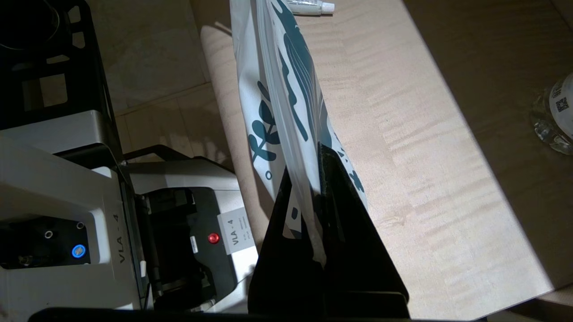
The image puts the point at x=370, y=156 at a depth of 24.9 cm.
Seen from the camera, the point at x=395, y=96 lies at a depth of 26.6 cm.
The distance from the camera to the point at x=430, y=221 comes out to 23.4 cm.
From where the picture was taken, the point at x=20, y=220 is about 36.4 cm away.
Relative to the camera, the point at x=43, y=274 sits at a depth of 21.7 cm.
